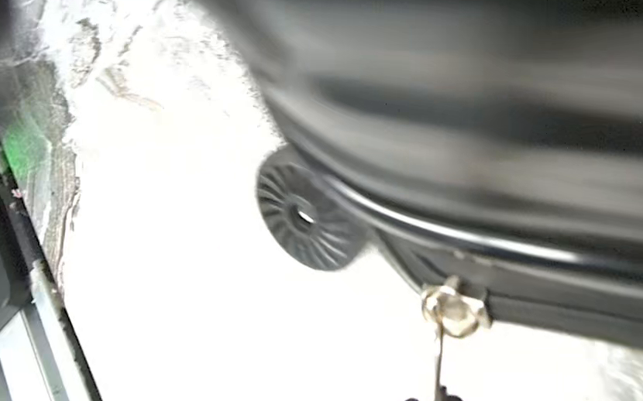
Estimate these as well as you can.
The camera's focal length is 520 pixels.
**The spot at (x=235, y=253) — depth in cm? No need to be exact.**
~28 centimeters.

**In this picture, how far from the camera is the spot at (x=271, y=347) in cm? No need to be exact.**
~25 centimeters.

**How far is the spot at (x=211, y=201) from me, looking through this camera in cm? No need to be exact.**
~29 centimeters.

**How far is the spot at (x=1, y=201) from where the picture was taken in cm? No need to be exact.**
~37 centimeters.

